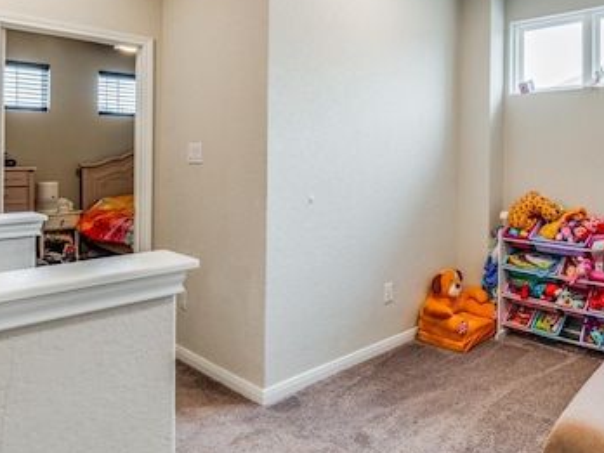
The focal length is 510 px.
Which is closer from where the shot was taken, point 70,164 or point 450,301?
point 450,301

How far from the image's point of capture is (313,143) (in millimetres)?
2885

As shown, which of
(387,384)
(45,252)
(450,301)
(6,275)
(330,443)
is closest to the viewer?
(6,275)

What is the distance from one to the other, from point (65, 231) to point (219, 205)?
3.51m

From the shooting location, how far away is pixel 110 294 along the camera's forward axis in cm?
121

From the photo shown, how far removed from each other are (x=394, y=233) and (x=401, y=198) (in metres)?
0.24

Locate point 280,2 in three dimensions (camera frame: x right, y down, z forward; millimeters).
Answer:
(-106, -1189, 2653)

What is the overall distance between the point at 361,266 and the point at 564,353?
1462 mm

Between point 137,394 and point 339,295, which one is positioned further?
point 339,295

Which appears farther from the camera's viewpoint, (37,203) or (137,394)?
(37,203)

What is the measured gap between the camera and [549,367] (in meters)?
2.98

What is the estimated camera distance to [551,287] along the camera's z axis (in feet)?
10.7

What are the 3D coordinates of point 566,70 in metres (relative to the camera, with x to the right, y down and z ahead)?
(1.97, -1.16, 3.40)

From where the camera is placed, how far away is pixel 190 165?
330 cm

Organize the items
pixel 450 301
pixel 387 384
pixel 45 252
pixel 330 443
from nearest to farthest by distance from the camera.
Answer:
1. pixel 330 443
2. pixel 387 384
3. pixel 450 301
4. pixel 45 252

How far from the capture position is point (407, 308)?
3.55 meters

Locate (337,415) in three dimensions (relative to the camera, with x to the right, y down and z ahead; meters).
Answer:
(0.20, 0.94, 2.64)

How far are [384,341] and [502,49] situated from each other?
2386mm

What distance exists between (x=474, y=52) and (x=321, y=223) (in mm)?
1917

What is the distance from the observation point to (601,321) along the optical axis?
3.12 metres

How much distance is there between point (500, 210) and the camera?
12.4 ft

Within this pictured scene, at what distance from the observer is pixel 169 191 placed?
11.5 feet

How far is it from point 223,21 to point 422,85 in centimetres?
141
